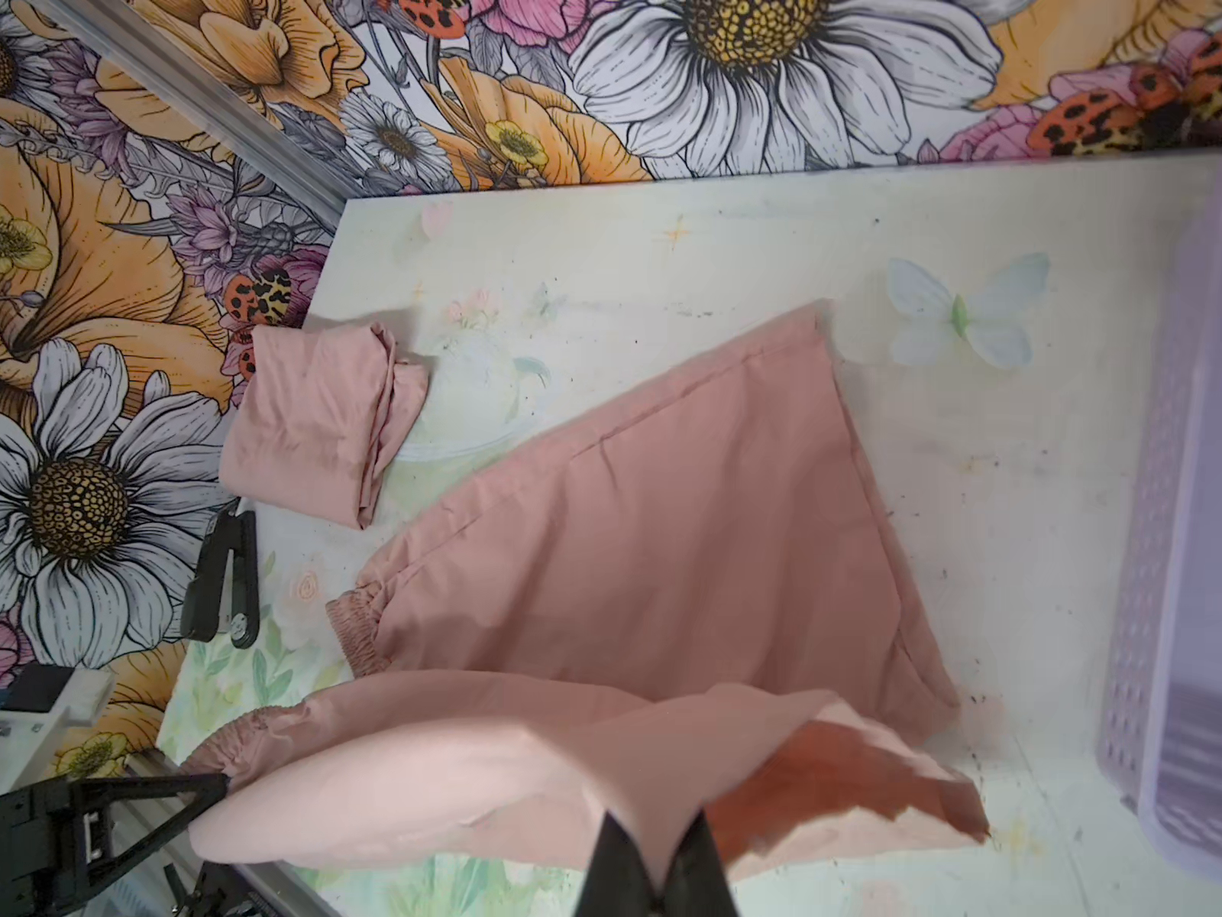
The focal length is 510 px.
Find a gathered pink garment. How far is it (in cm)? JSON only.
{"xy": [639, 635], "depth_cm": 41.1}
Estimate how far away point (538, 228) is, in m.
0.552
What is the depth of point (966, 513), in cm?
34.1
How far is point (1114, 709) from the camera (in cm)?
27.5
